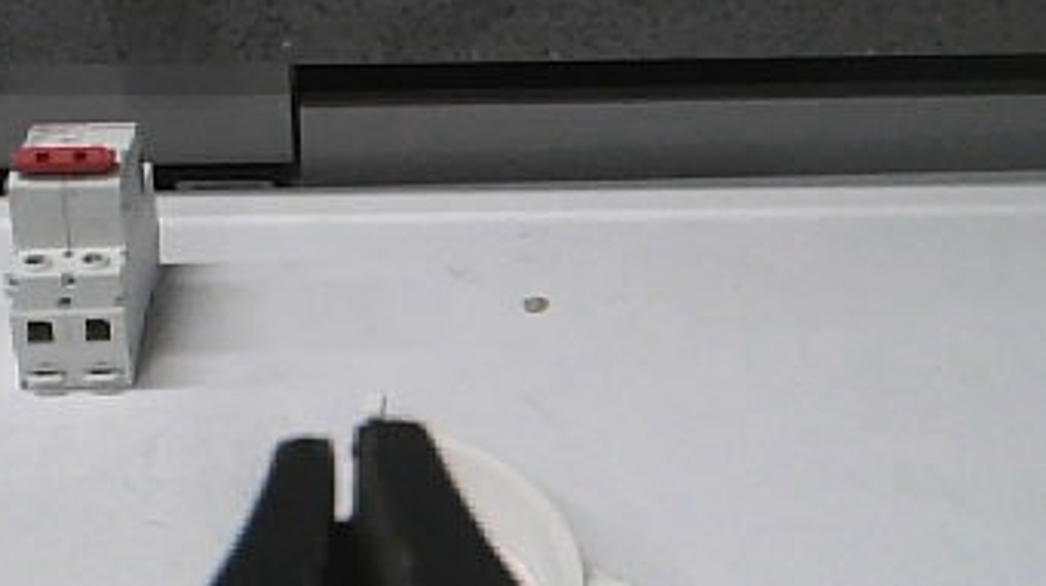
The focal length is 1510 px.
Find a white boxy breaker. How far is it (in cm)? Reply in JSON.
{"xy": [84, 268], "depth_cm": 45.7}
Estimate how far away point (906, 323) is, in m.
0.498
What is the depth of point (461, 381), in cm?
47.3
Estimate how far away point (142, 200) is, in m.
0.495
